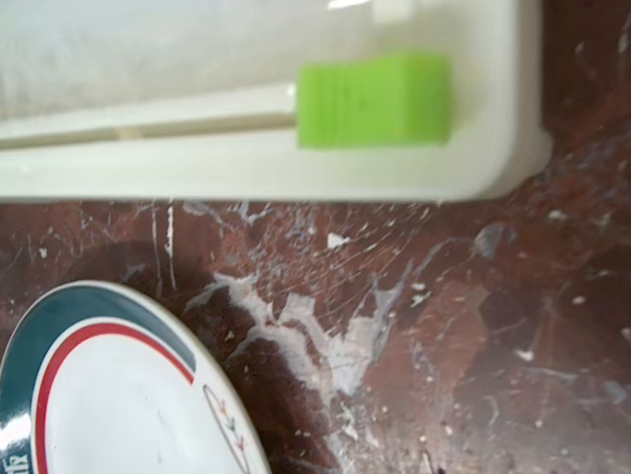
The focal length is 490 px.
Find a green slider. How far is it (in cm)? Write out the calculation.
Pixel: (382, 101)
Opposite edges: (296, 104), (451, 97)
Span in the image = sqrt((451 - 296)^2 + (104 - 97)^2) = 155 px
True span ≈ 2.1 cm
Distance from the camera = focal length * true span / span in the image = 490 * 2.1 / 155 = 6.6 cm
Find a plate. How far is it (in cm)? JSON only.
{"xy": [129, 451], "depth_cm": 22.2}
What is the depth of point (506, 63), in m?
0.065
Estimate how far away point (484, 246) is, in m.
0.144
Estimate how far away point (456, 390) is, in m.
0.152
